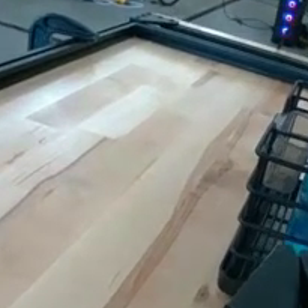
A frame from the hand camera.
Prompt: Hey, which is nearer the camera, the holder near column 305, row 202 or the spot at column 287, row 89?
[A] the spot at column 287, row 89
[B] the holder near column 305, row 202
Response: B

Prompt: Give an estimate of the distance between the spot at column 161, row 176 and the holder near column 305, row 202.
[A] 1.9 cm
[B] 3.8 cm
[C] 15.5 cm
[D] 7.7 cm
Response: C

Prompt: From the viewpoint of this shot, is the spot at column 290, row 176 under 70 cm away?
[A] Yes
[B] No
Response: A

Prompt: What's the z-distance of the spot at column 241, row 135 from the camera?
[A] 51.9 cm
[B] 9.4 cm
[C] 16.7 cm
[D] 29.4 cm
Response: A

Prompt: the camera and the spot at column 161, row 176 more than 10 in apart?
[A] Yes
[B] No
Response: A

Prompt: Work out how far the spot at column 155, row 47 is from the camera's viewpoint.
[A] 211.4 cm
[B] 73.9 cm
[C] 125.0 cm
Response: B

